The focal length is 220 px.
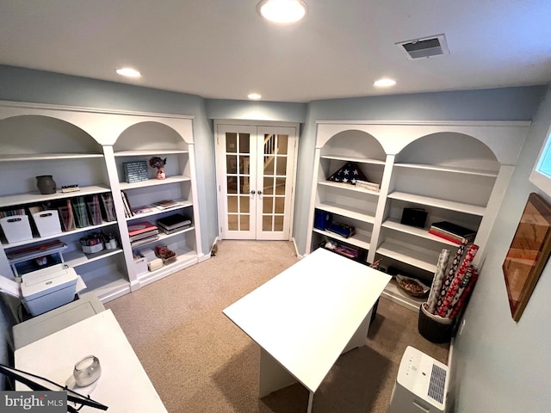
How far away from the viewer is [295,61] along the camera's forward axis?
1.33 metres

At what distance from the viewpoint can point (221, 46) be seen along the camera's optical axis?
1144mm

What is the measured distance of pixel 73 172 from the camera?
2.27 metres

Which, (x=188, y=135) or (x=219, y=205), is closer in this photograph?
(x=188, y=135)

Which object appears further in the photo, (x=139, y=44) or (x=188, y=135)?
(x=188, y=135)

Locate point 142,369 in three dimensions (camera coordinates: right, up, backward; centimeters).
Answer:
(-66, -81, -110)

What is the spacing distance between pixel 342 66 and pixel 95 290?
326cm

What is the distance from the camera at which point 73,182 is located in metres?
2.28

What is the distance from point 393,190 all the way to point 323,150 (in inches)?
39.9

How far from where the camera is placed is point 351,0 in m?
0.70

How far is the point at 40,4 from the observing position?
0.78 meters

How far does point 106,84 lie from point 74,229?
1420 mm

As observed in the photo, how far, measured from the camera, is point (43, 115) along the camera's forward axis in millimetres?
1814

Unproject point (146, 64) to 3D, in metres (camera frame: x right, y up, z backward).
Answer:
(-0.87, 0.96, -1.50)

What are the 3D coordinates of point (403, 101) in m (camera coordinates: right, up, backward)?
(1.27, 1.04, -2.20)

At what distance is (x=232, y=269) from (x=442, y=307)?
246 centimetres

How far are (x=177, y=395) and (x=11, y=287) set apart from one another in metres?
1.38

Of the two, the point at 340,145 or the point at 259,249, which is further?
the point at 259,249

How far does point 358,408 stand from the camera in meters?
1.61

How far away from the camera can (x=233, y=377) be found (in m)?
1.79

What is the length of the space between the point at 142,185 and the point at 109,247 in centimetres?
78

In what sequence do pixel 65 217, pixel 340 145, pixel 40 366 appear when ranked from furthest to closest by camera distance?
pixel 340 145 → pixel 65 217 → pixel 40 366

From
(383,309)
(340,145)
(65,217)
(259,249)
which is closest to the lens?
(65,217)
